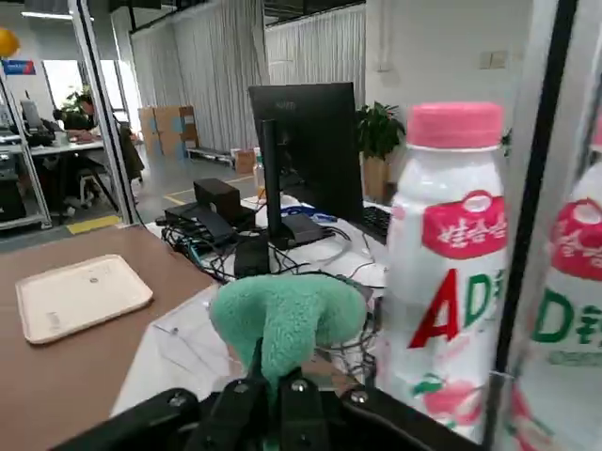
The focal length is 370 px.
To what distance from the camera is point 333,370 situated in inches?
21.47

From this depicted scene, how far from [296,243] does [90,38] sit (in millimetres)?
814

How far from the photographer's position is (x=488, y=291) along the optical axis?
0.171m

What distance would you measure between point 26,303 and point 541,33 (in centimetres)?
93.6

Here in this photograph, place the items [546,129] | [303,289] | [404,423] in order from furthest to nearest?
1. [546,129]
2. [303,289]
3. [404,423]

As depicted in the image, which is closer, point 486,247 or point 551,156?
point 486,247

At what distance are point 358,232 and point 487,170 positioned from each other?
912 millimetres

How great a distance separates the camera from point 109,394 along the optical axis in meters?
0.519

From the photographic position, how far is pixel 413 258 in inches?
6.71

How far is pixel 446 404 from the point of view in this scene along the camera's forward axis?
0.189 m

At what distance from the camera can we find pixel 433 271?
16.6 cm

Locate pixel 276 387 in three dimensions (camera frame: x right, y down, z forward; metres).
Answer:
(-0.009, 0.053, 0.119)

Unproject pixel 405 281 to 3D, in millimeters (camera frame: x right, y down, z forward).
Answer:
(50, 27, 176)

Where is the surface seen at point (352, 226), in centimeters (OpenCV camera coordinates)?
(15.1, 0.1, 111.1)

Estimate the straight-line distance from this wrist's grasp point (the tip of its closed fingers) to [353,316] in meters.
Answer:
0.035

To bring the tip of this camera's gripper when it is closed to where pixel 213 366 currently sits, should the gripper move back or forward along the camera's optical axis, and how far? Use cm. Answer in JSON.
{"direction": "forward", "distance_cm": 12.4}

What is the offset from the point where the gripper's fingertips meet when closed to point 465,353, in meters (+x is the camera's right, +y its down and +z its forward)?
(0.089, 0.008, 0.023)

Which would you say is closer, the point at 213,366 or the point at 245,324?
the point at 245,324

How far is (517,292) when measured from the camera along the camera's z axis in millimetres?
259

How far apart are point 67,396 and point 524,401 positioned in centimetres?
58.4

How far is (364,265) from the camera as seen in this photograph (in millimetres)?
866

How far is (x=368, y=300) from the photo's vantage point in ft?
2.247

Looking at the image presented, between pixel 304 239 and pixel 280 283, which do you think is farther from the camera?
pixel 304 239

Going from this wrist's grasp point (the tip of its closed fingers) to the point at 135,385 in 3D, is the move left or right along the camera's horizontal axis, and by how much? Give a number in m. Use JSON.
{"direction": "left", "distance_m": 0.127}

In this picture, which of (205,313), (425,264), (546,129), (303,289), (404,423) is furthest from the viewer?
(205,313)

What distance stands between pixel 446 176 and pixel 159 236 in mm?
1069
